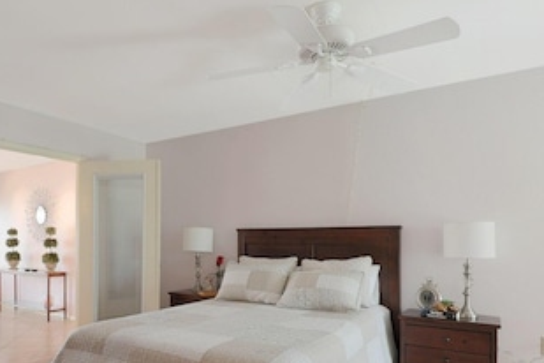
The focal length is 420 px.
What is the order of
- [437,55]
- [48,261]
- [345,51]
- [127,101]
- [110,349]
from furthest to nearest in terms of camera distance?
[48,261]
[127,101]
[437,55]
[345,51]
[110,349]

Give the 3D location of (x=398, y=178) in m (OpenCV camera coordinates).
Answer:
(1.04, 0.02, 3.70)

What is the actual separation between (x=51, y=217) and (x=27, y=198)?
73 cm

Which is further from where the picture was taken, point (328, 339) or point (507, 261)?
point (507, 261)

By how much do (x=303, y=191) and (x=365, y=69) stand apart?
5.22 feet

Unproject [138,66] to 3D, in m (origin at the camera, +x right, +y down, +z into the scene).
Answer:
(-0.97, -0.78, 3.06)

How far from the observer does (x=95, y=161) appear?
4.49m

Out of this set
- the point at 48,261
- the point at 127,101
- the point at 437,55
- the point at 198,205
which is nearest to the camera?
the point at 437,55

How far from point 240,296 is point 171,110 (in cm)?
188

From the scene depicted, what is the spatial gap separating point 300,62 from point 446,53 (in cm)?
110

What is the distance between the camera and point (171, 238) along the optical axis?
16.3ft

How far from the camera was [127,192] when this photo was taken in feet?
15.7

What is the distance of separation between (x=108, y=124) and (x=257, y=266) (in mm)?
2267

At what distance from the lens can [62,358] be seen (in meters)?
2.20

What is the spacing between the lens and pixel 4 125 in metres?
3.64

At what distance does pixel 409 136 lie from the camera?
3.70 metres

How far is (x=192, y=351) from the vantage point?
191cm

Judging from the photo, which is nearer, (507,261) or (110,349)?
(110,349)

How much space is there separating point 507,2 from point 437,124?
122 cm

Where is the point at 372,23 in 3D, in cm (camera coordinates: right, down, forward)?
(54, -85, 261)

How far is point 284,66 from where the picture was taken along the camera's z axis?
8.43 feet

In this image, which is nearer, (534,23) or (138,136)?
(534,23)

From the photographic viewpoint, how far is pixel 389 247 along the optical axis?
3.56m
